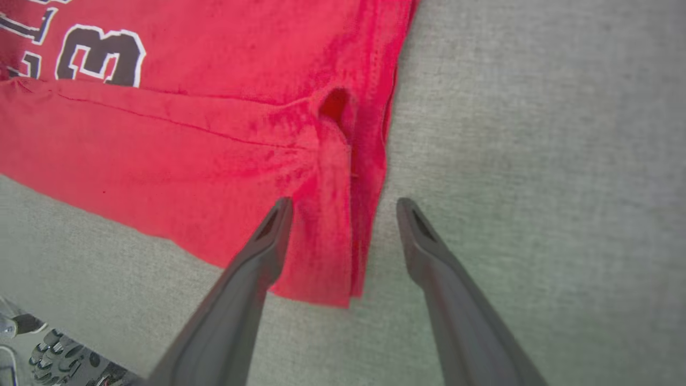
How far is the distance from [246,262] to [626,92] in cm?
15.1

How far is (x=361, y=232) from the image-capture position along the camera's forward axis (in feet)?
0.373

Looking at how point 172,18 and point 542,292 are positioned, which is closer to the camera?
point 542,292

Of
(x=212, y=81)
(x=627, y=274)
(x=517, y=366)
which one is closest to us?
(x=517, y=366)

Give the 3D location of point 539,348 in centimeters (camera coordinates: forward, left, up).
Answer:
(10.1, -7.9, -6.3)

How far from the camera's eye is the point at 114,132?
14.7cm

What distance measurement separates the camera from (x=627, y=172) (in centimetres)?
9.5

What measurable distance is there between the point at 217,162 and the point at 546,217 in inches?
5.76

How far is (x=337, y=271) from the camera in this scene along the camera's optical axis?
11.6 cm

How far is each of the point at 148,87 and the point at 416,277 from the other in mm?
164

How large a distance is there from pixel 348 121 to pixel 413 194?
0.136ft

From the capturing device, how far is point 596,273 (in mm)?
96

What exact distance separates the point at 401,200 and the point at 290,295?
0.226ft

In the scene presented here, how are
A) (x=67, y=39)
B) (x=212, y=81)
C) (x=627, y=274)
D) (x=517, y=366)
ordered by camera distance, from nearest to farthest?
1. (x=517, y=366)
2. (x=627, y=274)
3. (x=212, y=81)
4. (x=67, y=39)

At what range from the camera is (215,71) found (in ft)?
0.430

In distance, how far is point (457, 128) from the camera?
10.7 cm

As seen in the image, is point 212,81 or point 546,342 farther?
point 212,81

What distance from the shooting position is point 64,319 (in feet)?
0.532

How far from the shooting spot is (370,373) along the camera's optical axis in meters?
0.117

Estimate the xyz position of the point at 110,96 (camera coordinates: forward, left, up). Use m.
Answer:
(0.146, 0.133, 0.054)

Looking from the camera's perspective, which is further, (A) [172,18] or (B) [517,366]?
(A) [172,18]

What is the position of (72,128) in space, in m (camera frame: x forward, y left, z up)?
(0.155, 0.166, 0.038)

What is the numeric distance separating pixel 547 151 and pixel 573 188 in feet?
0.056
